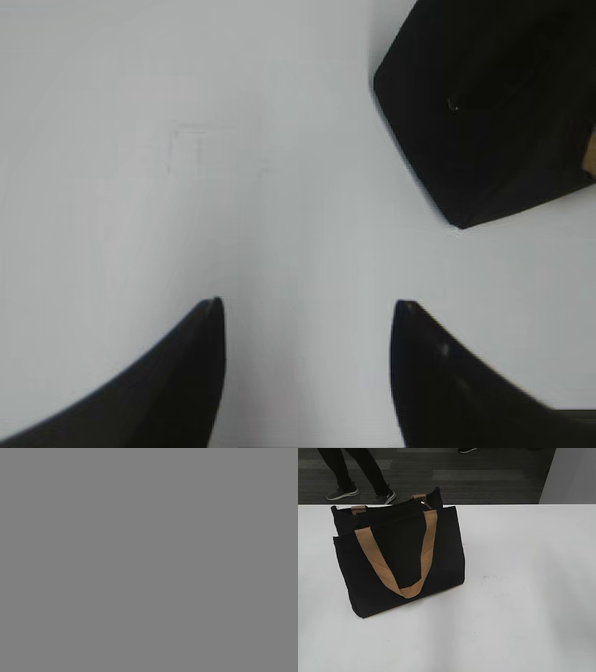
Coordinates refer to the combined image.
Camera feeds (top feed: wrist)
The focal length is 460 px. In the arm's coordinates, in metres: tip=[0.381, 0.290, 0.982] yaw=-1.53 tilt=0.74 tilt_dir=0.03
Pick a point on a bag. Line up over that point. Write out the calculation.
Bag: at (484, 103)
Spot straight below the gripper: (300, 371)
Error right in the image ≈ 0.100 m
Error up in the image ≈ 0.137 m
Image right, in the arm's axes = (cos(yaw), sin(yaw)) = (cos(-1.53), sin(-1.53)) = (0.041, -0.999)
Image up, in the arm's axes = (-sin(yaw), cos(yaw)) = (0.999, 0.041)
Move = error right * image right + error up * image up = 0.100 * (0.041, -0.999) + 0.137 * (0.999, 0.041) = (0.141, -0.094) m
New position = tip + move = (0.381, 0.290) + (0.141, -0.094) = (0.522, 0.196) m
Length of the move = sqrt(0.141^2 + (-0.094)^2) = 0.169 m
Lined up already (within 0.02 m)? 0.169 >= 0.02, so no
